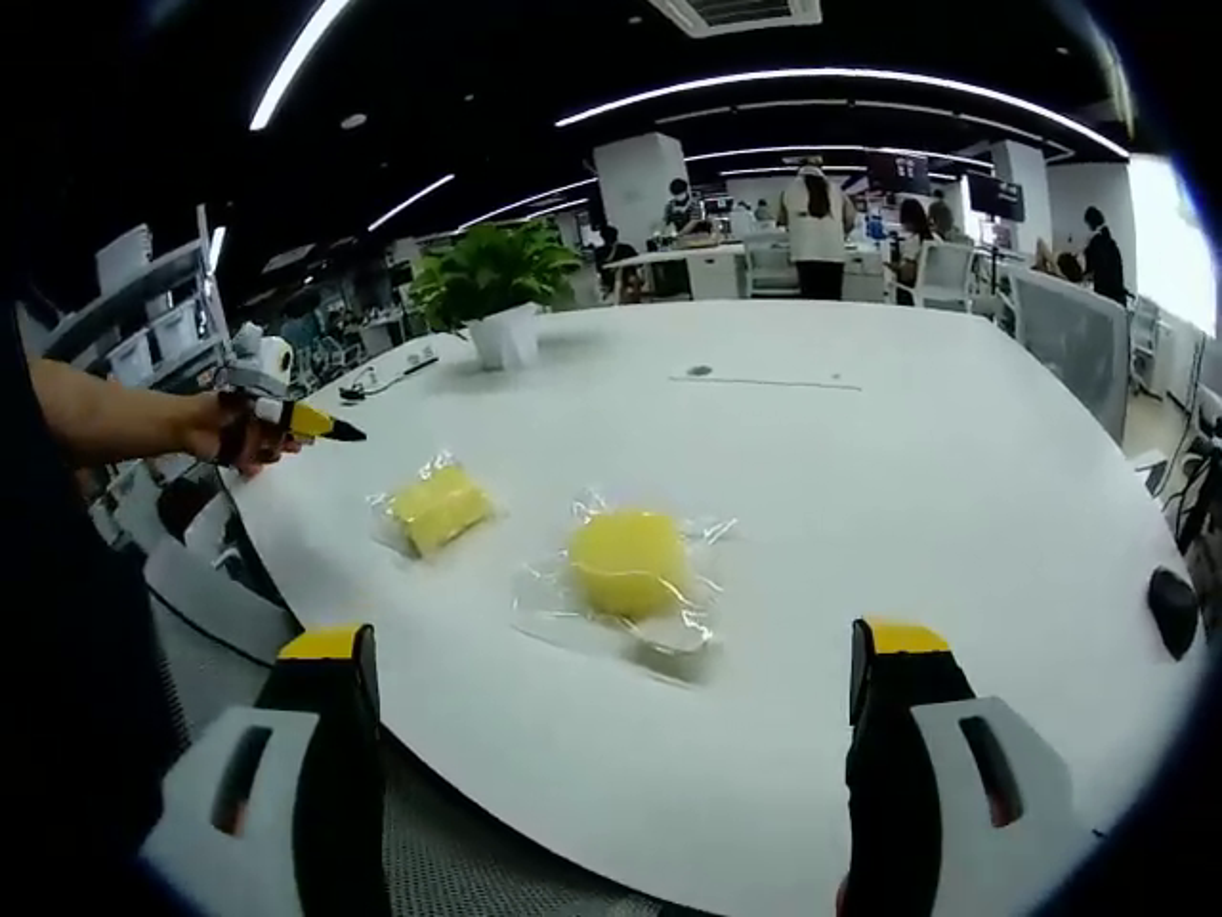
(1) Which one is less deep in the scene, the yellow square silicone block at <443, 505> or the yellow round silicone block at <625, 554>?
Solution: the yellow round silicone block
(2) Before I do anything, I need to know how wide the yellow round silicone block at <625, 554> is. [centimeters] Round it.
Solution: 8 cm
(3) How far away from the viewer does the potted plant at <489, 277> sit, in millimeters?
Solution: 689 mm
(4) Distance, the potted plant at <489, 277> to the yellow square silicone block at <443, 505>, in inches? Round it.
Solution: 20 in
